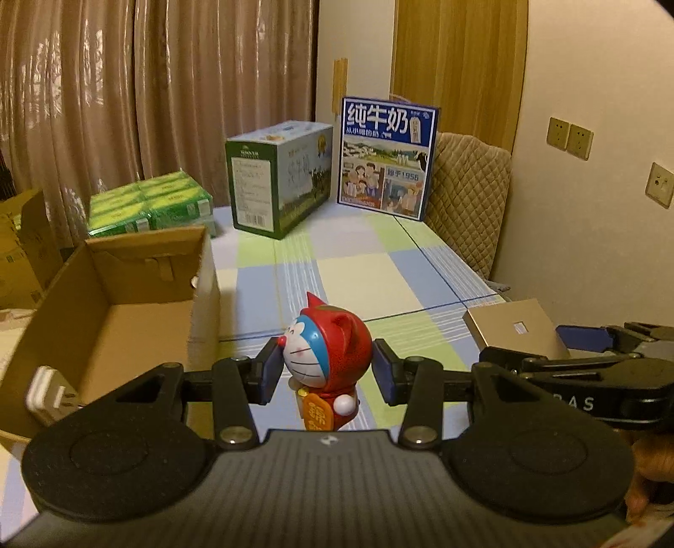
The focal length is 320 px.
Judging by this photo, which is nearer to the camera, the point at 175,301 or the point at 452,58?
the point at 175,301

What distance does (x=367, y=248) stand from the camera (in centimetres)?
63.8

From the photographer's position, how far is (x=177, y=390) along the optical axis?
7.8 cm

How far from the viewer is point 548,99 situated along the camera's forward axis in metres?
0.712

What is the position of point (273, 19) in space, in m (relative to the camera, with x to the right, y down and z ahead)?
(-0.267, -1.176, 1.134)

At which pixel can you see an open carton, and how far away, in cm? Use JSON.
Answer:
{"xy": [109, 303], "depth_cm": 44.3}

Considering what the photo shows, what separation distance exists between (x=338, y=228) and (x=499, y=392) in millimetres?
636

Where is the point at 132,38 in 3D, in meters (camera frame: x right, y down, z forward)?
(-0.928, -1.073, 0.956)

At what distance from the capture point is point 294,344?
0.137 meters

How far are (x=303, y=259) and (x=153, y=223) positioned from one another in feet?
1.009

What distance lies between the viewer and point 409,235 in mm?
696

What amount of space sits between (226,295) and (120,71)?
140.1cm

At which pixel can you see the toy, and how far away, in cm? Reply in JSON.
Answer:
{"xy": [327, 363], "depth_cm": 13.0}

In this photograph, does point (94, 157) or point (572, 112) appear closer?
point (572, 112)

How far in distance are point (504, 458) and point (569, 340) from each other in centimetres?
22.2

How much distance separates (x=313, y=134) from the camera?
0.663 metres

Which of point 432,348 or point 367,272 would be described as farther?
point 367,272

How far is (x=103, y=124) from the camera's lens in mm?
1150

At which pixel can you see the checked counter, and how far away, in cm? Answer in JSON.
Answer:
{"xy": [358, 270], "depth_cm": 57.5}

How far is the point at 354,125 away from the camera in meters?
0.691
